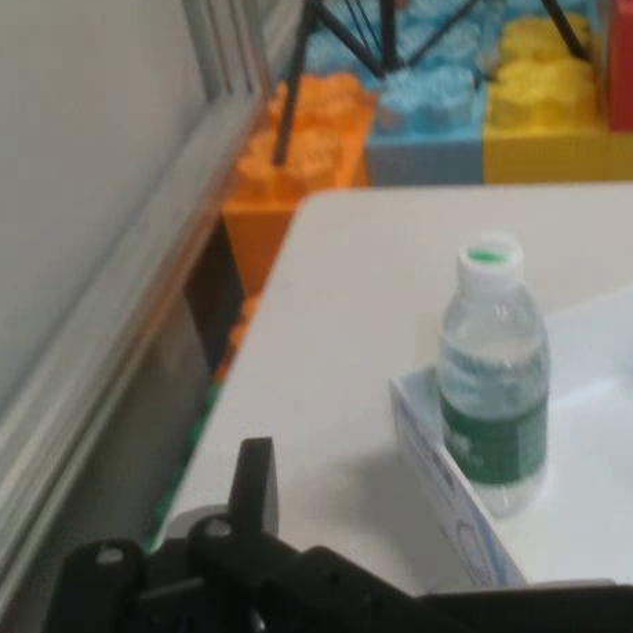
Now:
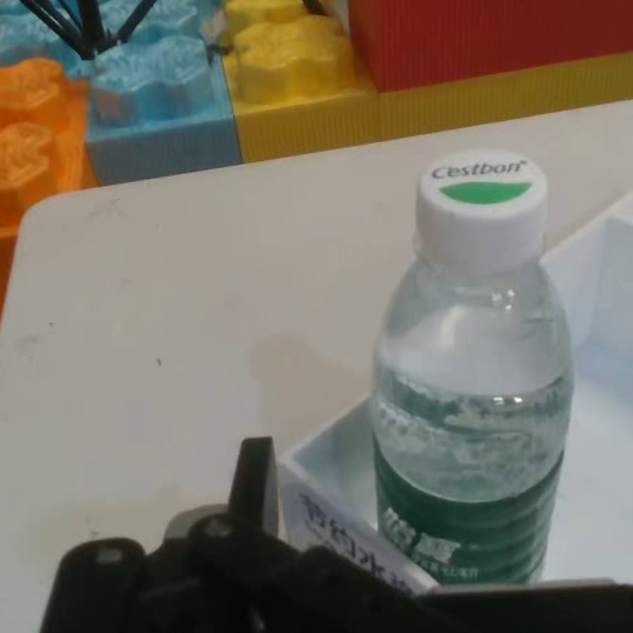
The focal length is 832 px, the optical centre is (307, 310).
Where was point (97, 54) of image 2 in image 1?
[387, 75]
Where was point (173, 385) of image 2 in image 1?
[364, 332]
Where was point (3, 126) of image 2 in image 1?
[307, 127]
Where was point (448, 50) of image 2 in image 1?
out of view
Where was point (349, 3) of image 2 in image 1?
[607, 48]
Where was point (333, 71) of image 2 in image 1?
[572, 110]
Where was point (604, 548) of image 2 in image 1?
[598, 487]
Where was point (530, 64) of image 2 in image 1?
out of view
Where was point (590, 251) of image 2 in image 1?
out of view
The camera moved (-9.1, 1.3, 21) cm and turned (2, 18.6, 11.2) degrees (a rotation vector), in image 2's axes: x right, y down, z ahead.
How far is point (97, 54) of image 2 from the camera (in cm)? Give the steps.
Match in image 1: (387, 75)
Lens distortion: small
With the camera's turn undone = (387, 75) rotated by (-2, -18.6, -11.2) degrees = (69, 115)
Shift in y = 115 - 54 = 61 px
Pixels from centre = 115 - 310 = -195 px
Depth = (focal length * move down - pixels from centre * move ahead) / shift = (832 * 1.3 - (-195) * 21) / 61 = (1081.6 - (-4095)) / 61 = 5176.6 / 61 = 84.9 cm
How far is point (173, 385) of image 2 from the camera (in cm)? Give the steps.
Match in image 1: (364, 332)
Lens distortion: small
With the camera's turn undone = (364, 332) rotated by (-2, -18.6, -11.2) degrees = (97, 378)
Shift in x = 97 - 173 = -76 px
Pixels from centre = 97 - 307 = -210 px
Depth = (focal length * move right - pixels from centre * move ahead) / shift = (832 * (-9.1) - (-210) * 21) / (-76) = (-7571.2 - (-4410)) / (-76) = -3161.2 / (-76) = 41.6 cm
